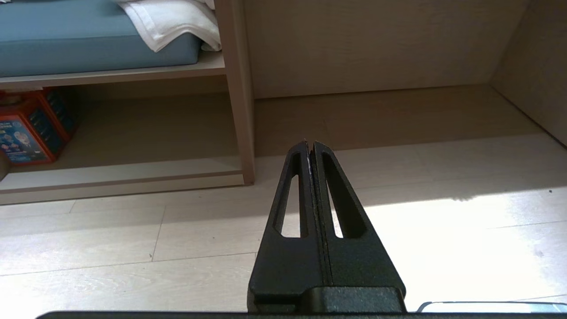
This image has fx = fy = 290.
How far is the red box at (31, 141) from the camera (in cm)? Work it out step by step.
Physical span ≈ 21.3 cm
Edges: (27, 99), (34, 164)
Span in pixels = sqrt((34 - 27)^2 + (164 - 99)^2) = 65 px
Distance from the camera = focal length * physical span / span in pixels = 290 * 21.3 / 65 = 95.0 cm
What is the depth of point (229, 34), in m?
0.64
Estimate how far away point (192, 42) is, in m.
0.68
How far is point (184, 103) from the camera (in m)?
1.21
